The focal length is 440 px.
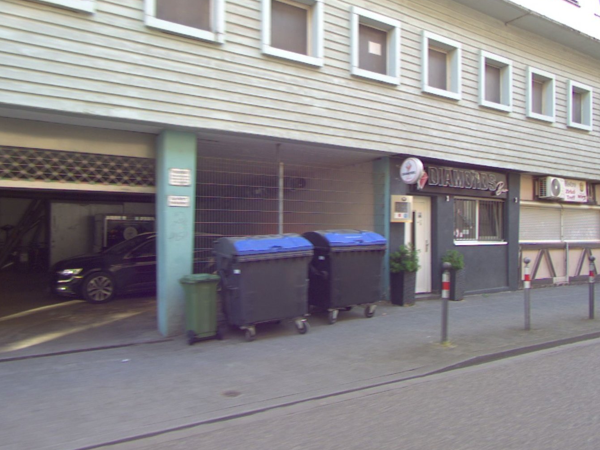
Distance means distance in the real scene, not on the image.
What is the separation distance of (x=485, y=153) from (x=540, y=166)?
7.75 feet

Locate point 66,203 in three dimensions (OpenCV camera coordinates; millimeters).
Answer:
(-8132, -717, 14811)

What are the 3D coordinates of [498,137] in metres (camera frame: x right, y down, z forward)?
(4.71, -2.00, 10.89)

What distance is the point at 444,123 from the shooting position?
967 cm

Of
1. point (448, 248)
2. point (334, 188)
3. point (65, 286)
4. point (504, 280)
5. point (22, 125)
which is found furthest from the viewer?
point (504, 280)

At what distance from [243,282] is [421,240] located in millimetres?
5262

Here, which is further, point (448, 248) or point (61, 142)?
point (448, 248)

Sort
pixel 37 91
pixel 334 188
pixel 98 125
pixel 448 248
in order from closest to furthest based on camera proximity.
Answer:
1. pixel 37 91
2. pixel 98 125
3. pixel 448 248
4. pixel 334 188

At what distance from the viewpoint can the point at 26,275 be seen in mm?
12823

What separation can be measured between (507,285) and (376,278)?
5573 millimetres

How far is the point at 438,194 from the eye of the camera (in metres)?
10.1

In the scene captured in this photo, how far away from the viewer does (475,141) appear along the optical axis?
33.8ft

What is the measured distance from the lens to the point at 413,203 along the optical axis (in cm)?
998

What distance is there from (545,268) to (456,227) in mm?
3788

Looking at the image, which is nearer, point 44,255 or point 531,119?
point 531,119

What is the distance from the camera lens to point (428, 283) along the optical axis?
400 inches

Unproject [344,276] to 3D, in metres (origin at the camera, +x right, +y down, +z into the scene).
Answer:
(0.72, 0.80, 7.25)

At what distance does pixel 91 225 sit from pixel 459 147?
1204 centimetres

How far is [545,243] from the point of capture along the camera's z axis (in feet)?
41.4

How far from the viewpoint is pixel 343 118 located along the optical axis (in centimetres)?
806

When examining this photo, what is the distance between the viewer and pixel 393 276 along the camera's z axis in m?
8.99

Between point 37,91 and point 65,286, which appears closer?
point 37,91

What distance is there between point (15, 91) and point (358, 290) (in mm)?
5692
